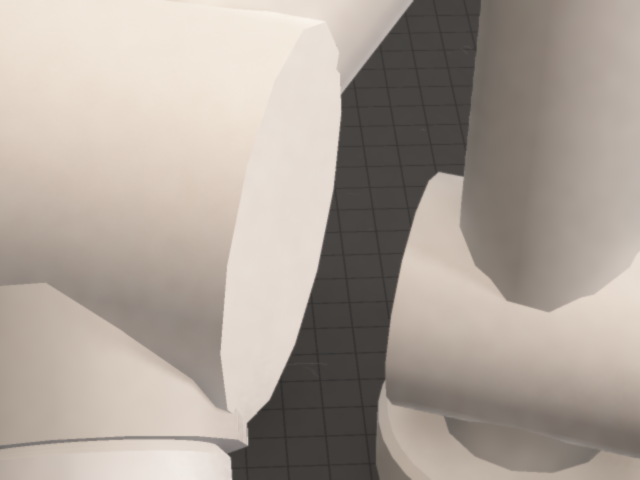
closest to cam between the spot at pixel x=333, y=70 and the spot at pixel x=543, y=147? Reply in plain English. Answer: I'd say the spot at pixel x=333, y=70.
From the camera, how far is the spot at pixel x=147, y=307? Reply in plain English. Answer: Somewhere near 0.458 m.
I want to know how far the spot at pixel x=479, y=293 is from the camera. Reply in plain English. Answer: About 0.804 m.
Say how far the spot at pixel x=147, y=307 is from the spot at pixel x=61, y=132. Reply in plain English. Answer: Looks like 0.045 m.
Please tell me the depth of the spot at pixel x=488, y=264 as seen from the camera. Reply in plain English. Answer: Somewhere near 0.800 m.
